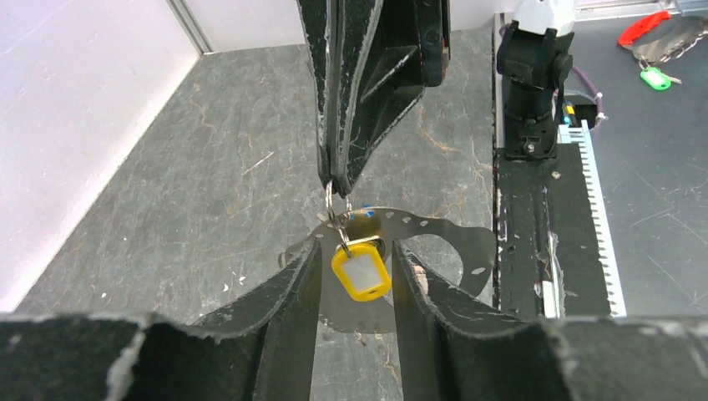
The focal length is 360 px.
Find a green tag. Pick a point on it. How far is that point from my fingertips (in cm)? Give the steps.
Where the fingertips would meet: pixel (355, 246), depth ≈ 14.9 cm
Green tag: pixel (656, 78), depth ≈ 54.9 cm
Forward = object depth − fingertip depth = 54.9 − 14.9 = 40.0 cm
Right of the fingertips ≈ 45.8 cm
Down from the fingertips ≈ -20.8 cm
Total distance = √(forward² + right² + down²) = √(40.0² + 45.8² + (-20.8)²) = 64.3 cm
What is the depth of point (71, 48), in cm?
65.2
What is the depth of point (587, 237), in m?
0.431
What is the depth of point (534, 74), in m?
0.461
